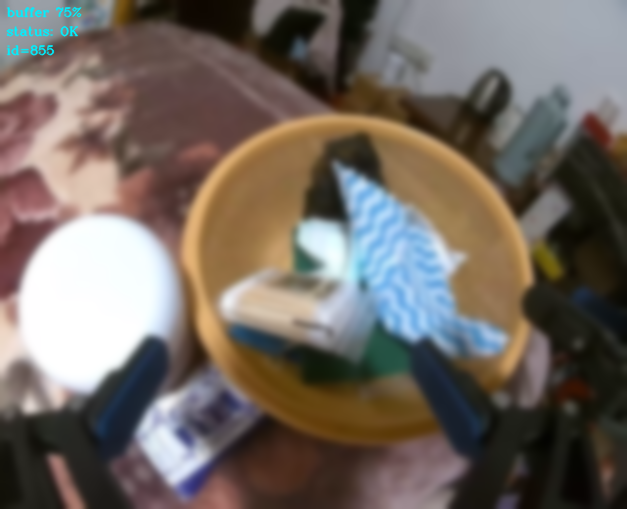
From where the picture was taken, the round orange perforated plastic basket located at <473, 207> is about 26 centimetres away.
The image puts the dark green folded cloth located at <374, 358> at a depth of 21 centimetres.
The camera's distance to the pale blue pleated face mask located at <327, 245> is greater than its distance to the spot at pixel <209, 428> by 6 centimetres.
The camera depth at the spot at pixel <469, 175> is 25 centimetres.
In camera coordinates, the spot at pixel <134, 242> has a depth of 13 centimetres.
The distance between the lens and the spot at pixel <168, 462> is 17 centimetres.
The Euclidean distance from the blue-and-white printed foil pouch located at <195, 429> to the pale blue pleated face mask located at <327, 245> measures 19 centimetres.
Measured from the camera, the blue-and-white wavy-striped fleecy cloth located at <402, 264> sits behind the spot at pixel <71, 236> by 13 centimetres.
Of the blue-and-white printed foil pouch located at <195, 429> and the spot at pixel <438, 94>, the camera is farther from the spot at pixel <438, 94>.
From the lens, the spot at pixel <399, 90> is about 124 centimetres away.
